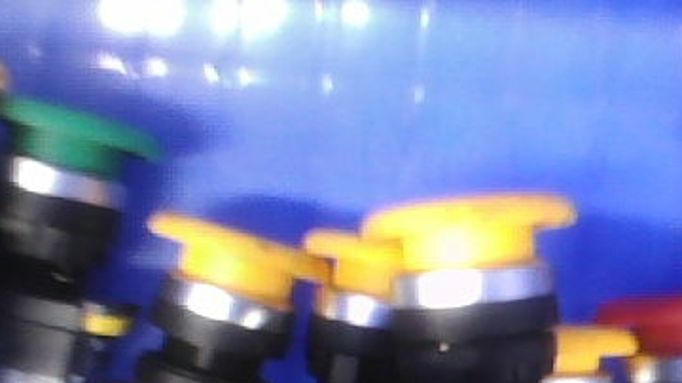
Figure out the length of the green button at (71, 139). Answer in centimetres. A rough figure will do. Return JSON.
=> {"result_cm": 3}
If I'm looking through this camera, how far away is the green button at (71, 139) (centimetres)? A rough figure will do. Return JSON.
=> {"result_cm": 18}
